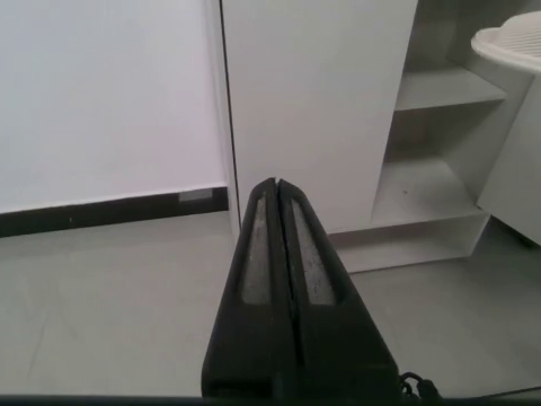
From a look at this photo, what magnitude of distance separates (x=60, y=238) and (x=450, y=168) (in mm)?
747

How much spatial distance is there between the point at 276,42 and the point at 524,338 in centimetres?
57.9

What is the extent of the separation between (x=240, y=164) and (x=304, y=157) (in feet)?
0.273

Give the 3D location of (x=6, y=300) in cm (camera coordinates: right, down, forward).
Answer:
(-45.4, 16.8, 58.7)

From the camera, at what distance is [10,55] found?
514 millimetres

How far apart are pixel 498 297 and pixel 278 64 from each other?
21.62 inches

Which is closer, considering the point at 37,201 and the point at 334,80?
the point at 334,80

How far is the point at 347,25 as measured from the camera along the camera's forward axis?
381mm

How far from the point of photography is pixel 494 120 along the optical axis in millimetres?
561

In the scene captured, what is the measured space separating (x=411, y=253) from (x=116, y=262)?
0.548 meters

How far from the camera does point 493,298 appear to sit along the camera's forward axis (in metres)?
0.636

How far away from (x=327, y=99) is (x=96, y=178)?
0.453m

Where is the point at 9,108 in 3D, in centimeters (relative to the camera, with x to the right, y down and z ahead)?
(-42.0, -15.2, 55.3)

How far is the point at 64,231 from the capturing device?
69.3 cm

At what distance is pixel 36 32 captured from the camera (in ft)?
1.659

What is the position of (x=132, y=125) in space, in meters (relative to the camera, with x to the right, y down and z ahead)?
(-0.237, -0.132, 0.609)

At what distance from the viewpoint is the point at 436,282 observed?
0.657 metres

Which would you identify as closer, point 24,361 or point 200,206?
point 24,361

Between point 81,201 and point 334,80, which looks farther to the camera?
point 81,201

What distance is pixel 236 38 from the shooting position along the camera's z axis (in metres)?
0.361

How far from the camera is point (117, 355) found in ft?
1.732
